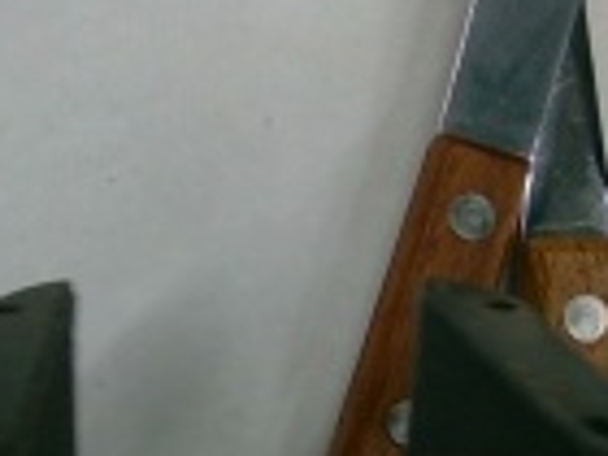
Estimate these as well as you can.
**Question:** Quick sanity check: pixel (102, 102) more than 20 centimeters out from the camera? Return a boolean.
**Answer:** false

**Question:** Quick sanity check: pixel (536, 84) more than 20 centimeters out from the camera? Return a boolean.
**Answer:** false

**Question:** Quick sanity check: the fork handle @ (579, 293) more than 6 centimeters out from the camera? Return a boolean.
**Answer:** true

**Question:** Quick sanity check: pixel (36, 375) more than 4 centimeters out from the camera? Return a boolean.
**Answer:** true

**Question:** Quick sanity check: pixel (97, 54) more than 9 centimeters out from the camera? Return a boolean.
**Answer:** true

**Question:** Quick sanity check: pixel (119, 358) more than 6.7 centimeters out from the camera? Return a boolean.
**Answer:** true

